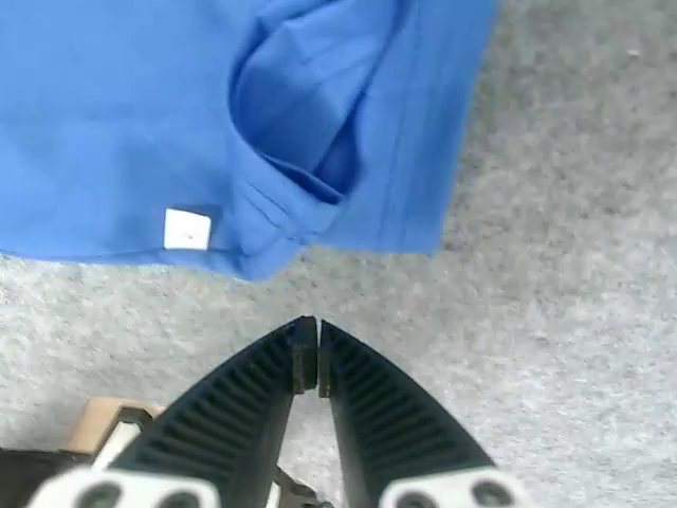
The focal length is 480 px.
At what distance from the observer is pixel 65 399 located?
0.26 metres

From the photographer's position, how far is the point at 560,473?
248 mm

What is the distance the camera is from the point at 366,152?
16.1 centimetres

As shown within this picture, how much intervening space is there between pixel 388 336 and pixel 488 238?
0.06m

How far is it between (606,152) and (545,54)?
3.9 cm

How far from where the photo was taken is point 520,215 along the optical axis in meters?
0.17

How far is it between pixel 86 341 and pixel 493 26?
0.22 meters

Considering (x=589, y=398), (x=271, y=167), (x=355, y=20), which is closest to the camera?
(x=355, y=20)

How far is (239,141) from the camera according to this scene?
159mm

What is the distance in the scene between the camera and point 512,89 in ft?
0.48

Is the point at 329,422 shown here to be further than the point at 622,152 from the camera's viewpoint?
Yes

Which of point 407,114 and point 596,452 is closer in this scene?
point 407,114

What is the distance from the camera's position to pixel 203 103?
159 mm

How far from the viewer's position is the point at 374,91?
0.15 metres

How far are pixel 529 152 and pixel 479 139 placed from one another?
0.02m

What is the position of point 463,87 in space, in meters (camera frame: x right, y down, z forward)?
(0.036, -0.052, 0.148)

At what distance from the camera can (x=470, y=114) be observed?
15.3 centimetres

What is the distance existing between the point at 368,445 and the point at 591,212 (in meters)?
0.12

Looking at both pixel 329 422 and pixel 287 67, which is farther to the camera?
pixel 329 422

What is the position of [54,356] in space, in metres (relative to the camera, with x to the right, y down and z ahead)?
(-0.146, 0.050, 0.238)

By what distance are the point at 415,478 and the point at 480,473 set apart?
0.42 inches

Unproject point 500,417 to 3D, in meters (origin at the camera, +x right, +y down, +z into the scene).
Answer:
(0.073, 0.078, 0.228)

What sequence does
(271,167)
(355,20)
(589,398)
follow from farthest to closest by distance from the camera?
1. (589,398)
2. (271,167)
3. (355,20)
